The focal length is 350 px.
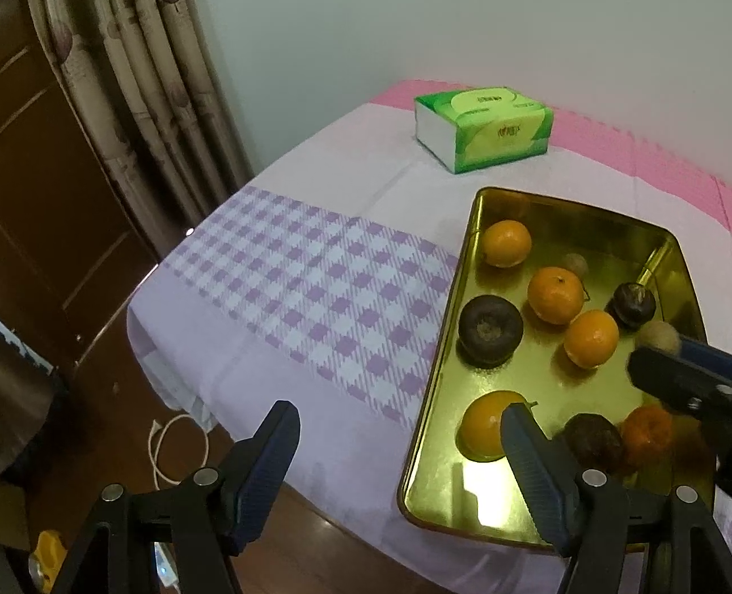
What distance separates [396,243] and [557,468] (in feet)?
0.768

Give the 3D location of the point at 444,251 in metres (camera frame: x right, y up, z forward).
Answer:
(0.063, 0.037, 0.275)

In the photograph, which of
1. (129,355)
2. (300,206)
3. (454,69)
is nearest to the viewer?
(300,206)

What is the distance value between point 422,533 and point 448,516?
18 mm

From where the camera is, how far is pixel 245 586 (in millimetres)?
520

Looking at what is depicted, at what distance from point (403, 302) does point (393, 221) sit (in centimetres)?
9.0

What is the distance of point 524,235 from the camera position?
23.7 cm

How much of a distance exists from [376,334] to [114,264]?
115.2 centimetres

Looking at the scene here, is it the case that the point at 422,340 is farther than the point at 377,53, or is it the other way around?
the point at 377,53

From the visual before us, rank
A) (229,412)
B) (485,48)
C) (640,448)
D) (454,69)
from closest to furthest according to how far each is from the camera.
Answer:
1. (640,448)
2. (229,412)
3. (485,48)
4. (454,69)

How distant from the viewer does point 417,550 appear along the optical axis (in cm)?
15.5

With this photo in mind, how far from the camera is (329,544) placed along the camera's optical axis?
1.866ft

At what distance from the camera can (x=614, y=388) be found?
185 millimetres

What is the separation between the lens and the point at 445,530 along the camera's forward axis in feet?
0.402

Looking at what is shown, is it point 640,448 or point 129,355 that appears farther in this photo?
point 129,355

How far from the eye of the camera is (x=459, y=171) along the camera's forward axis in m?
0.340

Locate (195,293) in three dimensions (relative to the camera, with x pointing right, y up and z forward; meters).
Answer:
(-0.158, 0.005, 0.296)

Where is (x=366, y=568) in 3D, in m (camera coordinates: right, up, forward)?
(-0.014, -0.526, 0.529)

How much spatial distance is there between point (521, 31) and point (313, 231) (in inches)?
17.76

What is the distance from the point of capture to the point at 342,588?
50.8cm

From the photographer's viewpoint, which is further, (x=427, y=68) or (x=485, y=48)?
(x=427, y=68)

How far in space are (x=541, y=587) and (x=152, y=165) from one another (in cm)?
115.1

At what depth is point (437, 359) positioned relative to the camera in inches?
6.66
